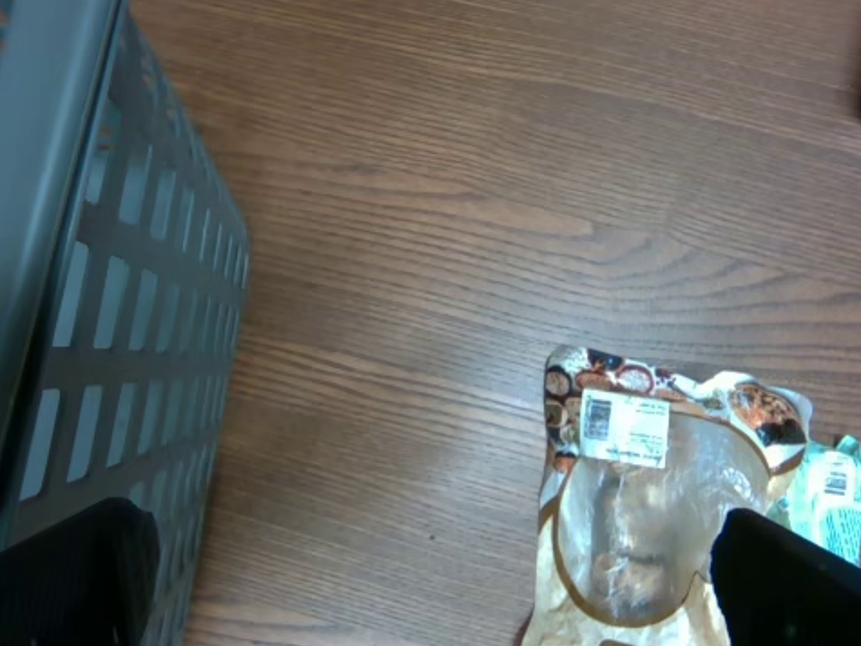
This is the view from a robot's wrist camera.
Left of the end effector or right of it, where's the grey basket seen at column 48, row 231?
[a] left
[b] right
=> [a] left
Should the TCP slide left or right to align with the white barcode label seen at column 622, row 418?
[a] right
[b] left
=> [a] right
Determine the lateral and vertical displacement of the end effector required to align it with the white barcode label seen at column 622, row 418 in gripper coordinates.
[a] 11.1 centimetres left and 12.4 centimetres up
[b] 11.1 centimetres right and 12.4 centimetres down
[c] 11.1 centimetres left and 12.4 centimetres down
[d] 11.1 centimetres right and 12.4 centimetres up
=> [b] 11.1 centimetres right and 12.4 centimetres down
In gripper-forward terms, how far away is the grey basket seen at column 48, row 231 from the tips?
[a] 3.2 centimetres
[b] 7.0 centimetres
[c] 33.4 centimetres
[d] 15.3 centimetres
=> [a] 3.2 centimetres
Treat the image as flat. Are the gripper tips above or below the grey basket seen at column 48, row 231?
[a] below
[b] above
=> [a] below
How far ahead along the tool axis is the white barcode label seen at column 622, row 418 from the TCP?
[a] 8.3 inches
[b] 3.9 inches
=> [a] 8.3 inches
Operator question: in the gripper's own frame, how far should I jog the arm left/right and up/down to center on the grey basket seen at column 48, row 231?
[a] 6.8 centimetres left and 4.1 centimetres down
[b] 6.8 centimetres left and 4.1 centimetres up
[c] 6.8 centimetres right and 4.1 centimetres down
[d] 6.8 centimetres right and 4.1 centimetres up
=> [b] 6.8 centimetres left and 4.1 centimetres up
